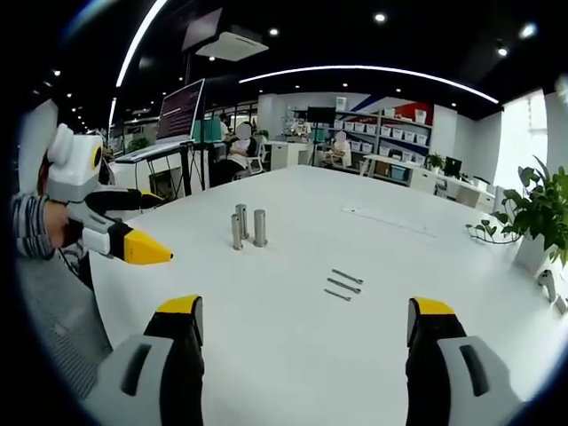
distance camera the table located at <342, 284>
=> 25.8 centimeters.
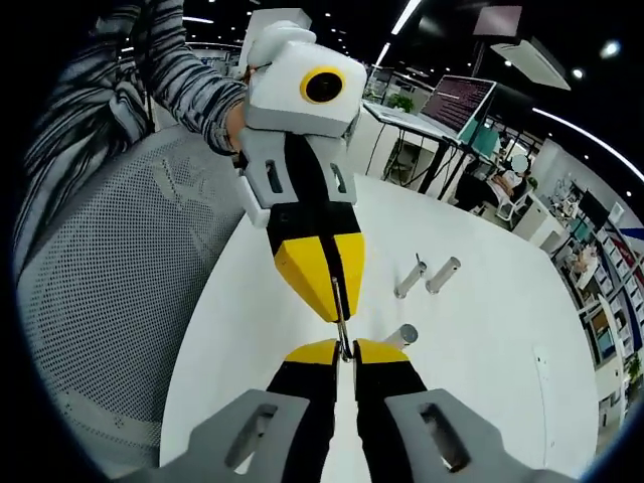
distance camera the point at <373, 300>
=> 26.8 centimeters.
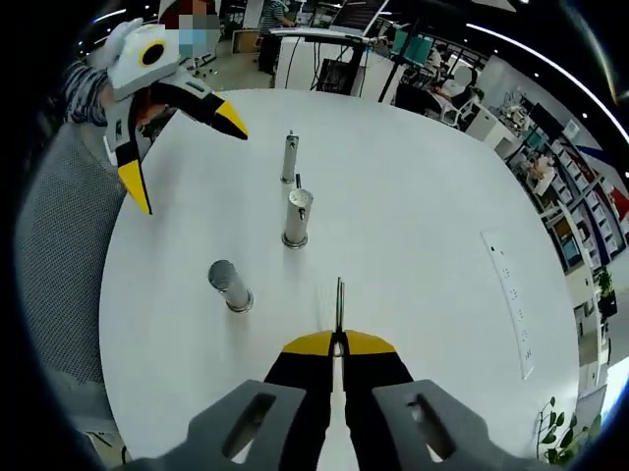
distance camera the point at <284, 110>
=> 35.6 centimeters.
